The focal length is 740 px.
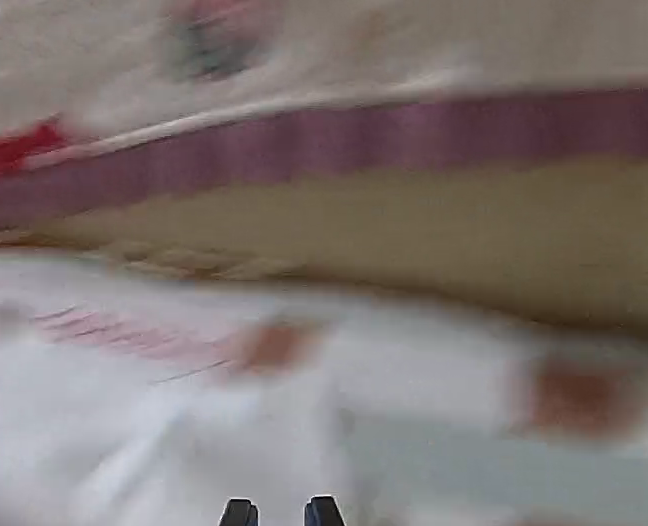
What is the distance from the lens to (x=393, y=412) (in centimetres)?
43.0

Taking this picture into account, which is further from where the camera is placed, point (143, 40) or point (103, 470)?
point (143, 40)

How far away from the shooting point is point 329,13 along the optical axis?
426 mm

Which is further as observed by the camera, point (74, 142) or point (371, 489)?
point (74, 142)

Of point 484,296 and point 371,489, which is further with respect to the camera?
point 484,296

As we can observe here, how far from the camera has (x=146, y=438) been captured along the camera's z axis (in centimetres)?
41.5

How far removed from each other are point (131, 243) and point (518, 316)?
0.297m

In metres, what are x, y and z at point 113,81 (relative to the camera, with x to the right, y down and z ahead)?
(-0.144, -0.128, 0.495)

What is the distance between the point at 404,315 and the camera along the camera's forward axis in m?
0.505

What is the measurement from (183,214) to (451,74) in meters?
0.228

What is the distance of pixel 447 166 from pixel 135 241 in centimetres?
25.7

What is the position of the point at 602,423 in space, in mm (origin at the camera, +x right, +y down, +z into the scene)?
(166, 92, 415)

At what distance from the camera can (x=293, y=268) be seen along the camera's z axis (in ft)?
1.778

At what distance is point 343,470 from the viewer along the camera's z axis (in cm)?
39.3

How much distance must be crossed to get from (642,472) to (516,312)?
0.153 meters

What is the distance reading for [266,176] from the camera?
1.625 feet

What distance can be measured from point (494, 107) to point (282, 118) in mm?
135

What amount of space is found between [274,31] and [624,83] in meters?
0.208

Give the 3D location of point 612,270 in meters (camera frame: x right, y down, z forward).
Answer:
(0.189, 0.002, 0.465)

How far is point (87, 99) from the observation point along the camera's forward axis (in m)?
0.509

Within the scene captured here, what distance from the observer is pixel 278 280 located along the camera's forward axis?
1.780 ft
